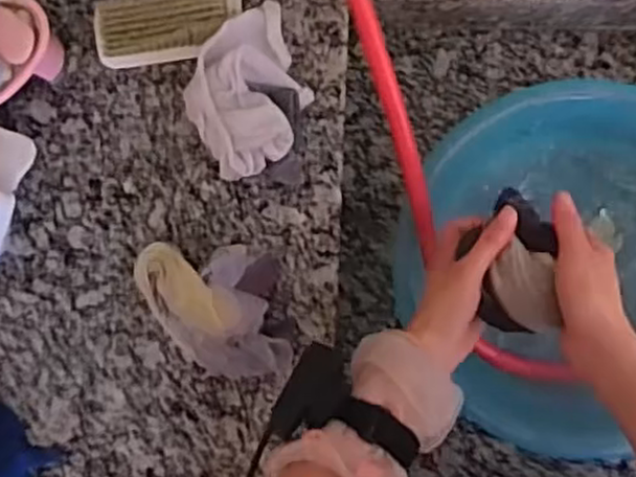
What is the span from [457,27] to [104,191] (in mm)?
427

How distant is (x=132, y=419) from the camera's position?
0.710 metres

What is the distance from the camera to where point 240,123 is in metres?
0.653

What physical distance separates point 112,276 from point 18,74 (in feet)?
0.643

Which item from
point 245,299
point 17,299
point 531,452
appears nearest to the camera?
point 245,299

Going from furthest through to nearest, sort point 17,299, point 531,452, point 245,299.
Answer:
point 531,452
point 17,299
point 245,299

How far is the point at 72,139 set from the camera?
29.00 inches

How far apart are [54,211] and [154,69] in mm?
164

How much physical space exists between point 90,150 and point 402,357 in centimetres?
37.0

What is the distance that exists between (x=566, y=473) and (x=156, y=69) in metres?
0.600

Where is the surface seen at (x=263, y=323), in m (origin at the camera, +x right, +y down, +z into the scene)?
(-0.048, 0.075, 0.672)

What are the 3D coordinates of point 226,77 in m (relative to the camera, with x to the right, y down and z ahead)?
(-0.079, -0.138, 0.659)

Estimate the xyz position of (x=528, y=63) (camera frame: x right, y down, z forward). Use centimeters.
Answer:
(23.6, -19.7, 83.9)

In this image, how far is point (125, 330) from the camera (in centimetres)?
71.7

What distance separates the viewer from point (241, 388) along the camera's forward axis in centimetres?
69.4

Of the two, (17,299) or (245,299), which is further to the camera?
(17,299)

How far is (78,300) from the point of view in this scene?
72.4cm

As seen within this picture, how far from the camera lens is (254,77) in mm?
666

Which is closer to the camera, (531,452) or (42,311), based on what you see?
(42,311)

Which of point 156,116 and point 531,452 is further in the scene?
point 531,452

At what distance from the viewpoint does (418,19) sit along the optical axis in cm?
85.8

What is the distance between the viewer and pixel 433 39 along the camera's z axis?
0.860m

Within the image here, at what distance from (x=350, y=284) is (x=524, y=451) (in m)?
0.264
